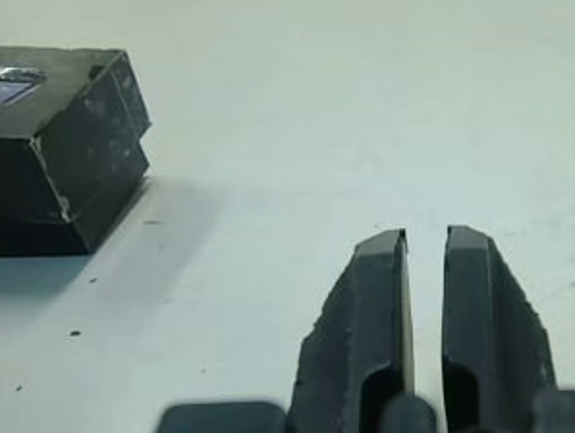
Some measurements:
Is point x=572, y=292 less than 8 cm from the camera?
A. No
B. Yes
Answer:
A. No
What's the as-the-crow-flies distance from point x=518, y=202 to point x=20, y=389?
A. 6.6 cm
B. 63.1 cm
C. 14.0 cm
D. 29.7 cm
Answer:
C. 14.0 cm
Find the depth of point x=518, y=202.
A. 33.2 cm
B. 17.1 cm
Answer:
B. 17.1 cm
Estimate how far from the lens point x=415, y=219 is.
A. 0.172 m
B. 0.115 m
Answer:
A. 0.172 m
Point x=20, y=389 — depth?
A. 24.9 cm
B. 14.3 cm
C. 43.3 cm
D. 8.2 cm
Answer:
B. 14.3 cm
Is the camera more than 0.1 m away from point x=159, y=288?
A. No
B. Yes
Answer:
B. Yes
